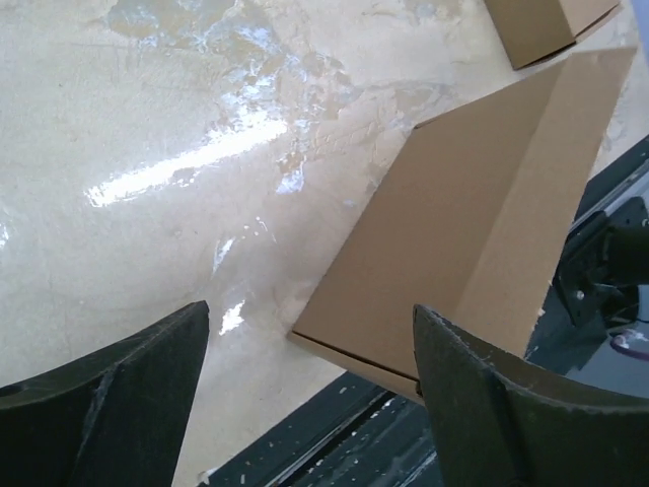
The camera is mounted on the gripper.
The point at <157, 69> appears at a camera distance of 9.3 in.
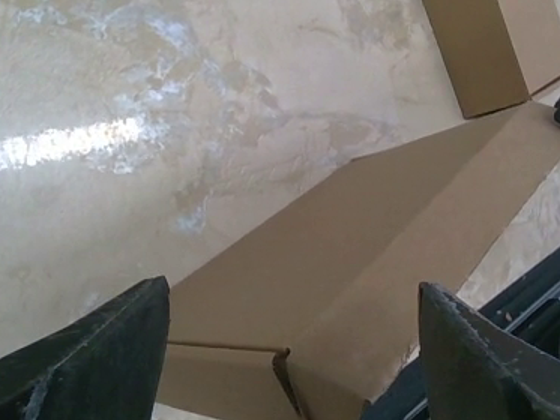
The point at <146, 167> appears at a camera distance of 11.6 in.
